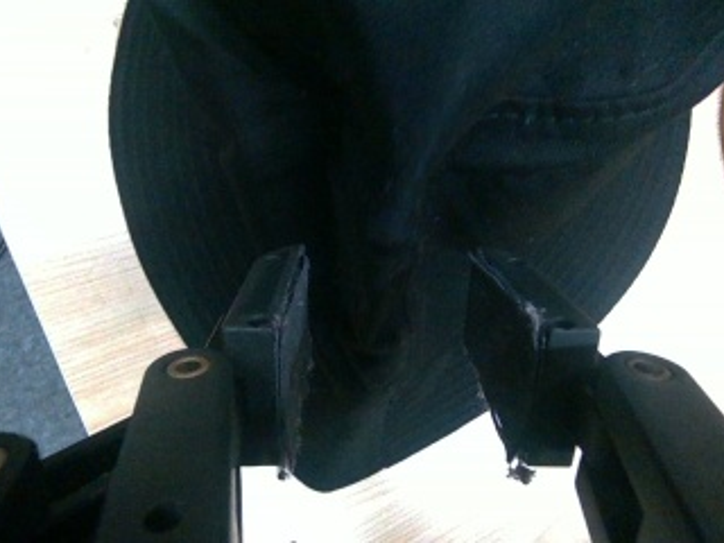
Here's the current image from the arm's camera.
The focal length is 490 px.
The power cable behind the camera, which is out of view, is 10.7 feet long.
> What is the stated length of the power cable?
The power cable is stated to be 10.7 feet long.
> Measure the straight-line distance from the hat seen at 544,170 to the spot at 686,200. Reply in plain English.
As the crow flies, the hat seen at 544,170 to the spot at 686,200 is 15 centimetres.
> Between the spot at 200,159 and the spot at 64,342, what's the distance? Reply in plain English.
Taking depth into account, the spot at 200,159 and the spot at 64,342 are 10 centimetres apart.
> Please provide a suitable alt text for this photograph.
A robotic gripper is positioned over a dark fabric hat on a pale wooden surface.
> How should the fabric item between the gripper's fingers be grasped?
Gently, by a fold of fabric
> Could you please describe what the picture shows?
The picture shows a dark, soft hat with a stitched brim lying on a light wood-grain surface, with the two black fingers of a gripper in the foreground.
